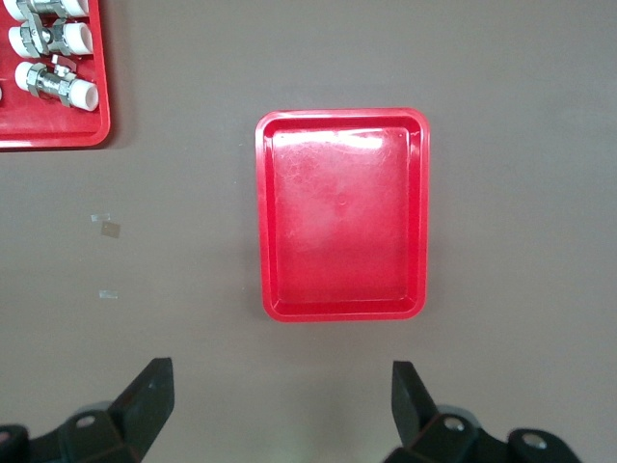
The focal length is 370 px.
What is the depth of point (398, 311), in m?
0.60
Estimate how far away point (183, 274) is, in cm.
62.8
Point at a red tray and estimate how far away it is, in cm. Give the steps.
Position in the image: (343, 173)
Opposite edges: (342, 110), (346, 319)
Size in pixels = √((346 - 342)² + (319 - 110)²) = 209 px
Real size ≈ 32.7 cm
Distance from the camera = focal length · real size / size in pixels = 370 · 32.7 / 209 = 57.9 cm
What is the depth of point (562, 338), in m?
0.64
